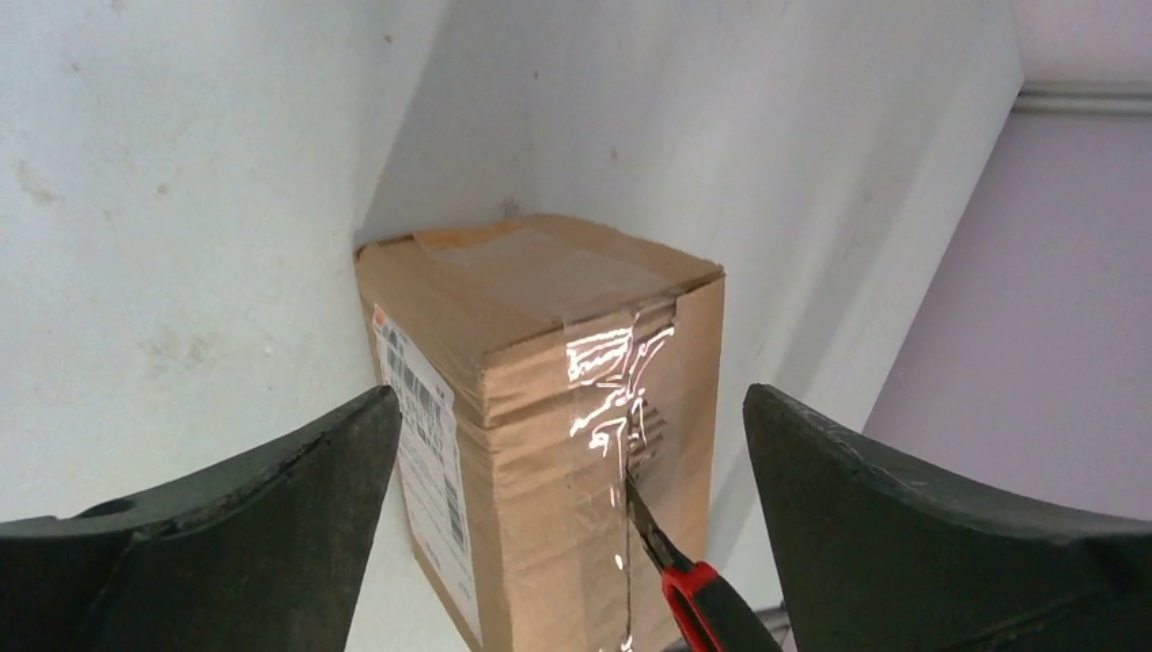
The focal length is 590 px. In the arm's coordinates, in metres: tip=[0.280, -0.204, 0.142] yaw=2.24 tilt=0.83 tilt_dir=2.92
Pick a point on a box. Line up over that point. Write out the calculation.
Box: pixel (545, 318)
Where the gripper would land: (539, 378)
Offset right in the image ≈ 0.009 m
Offset up in the image ≈ 0.012 m
Image right, in the arm's axes = (cos(yaw), sin(yaw)) = (cos(2.24), sin(2.24)) = (-0.620, 0.784)
Image up, in the arm's axes = (-sin(yaw), cos(yaw)) = (-0.784, -0.620)
Move = offset right * image right + offset up * image up = 0.009 * (-0.620, 0.784) + 0.012 * (-0.784, -0.620) = (-0.015, 0.000) m
Goal = tip + move = (0.280, -0.204) + (-0.015, 0.000) = (0.265, -0.204) m
Distance to move = sqrt((-0.015)^2 + 0.000^2) = 0.015 m
Lined up before moving (within 0.02 m)? 0.015 < 0.02, so yes
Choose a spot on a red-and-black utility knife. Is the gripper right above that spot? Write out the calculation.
Red-and-black utility knife: pixel (722, 628)
Where the gripper would land: (539, 378)
Offset right in the image ≈ 0.034 m
Offset up in the image ≈ -0.080 m
Image right, in the arm's axes = (cos(yaw), sin(yaw)) = (cos(2.24), sin(2.24)) = (-0.620, 0.784)
Image up, in the arm's axes = (-sin(yaw), cos(yaw)) = (-0.784, -0.620)
Move = offset right * image right + offset up * image up = 0.034 * (-0.620, 0.784) + (-0.080) * (-0.784, -0.620) = (0.042, 0.076) m
Goal = tip + move = (0.280, -0.204) + (0.042, 0.076) = (0.322, -0.128) m
Distance to move = sqrt(0.042^2 + 0.076^2) = 0.087 m
Lined up (within 0.02 m)? 0.087 >= 0.02, so no
